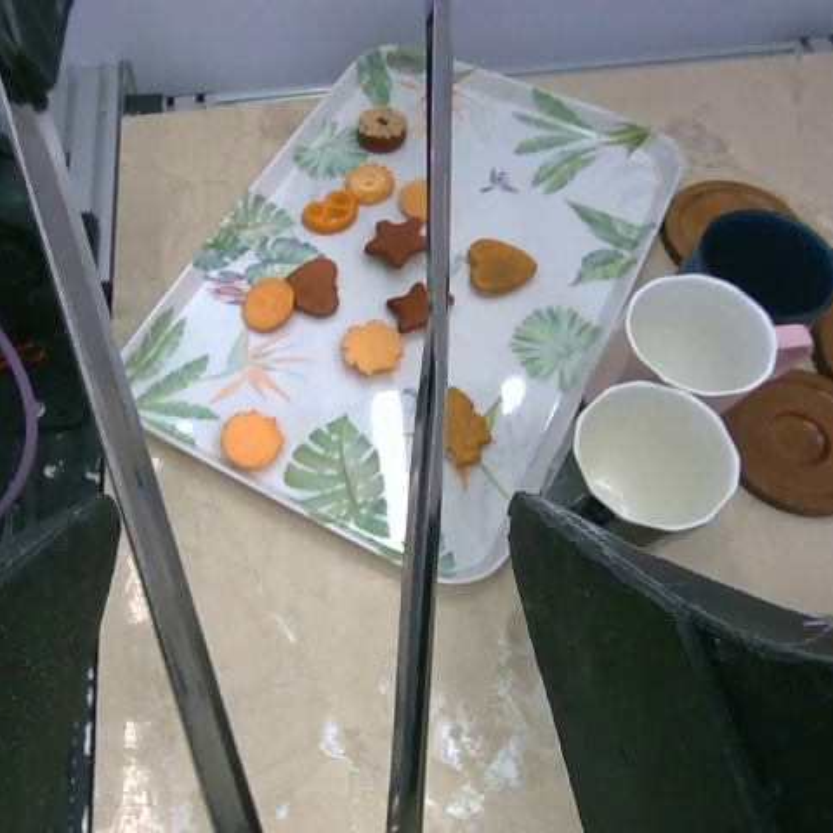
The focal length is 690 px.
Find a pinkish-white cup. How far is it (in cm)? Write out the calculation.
Position in the image: (695, 337)
Edges: (612, 335), (811, 351)
Apparent size = √((811 − 612)² + (351 − 335)²) = 200 px
Real size ≈ 12.0 cm
Depth = focal length × real size / apparent size = 690 × 12.0 / 200 = 41.4 cm
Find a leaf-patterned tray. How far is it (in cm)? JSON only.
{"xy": [564, 181], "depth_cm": 57.3}
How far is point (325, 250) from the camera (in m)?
0.545
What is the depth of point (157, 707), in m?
0.409
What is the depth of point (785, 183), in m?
0.573
